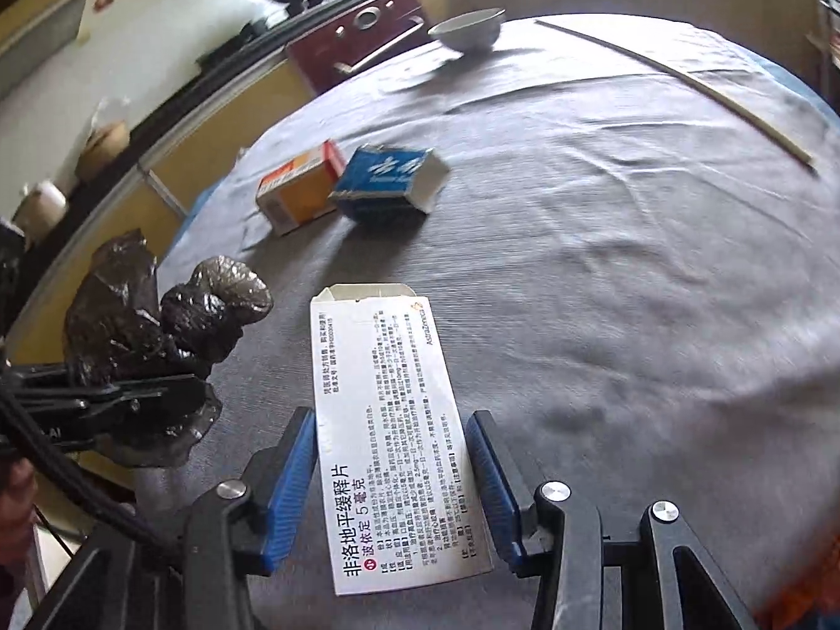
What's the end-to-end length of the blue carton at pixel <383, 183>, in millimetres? 79
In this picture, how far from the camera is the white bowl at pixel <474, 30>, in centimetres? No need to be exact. 42
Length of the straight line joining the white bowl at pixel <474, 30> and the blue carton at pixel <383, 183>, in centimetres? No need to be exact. 37
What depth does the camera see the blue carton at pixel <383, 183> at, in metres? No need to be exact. 0.25
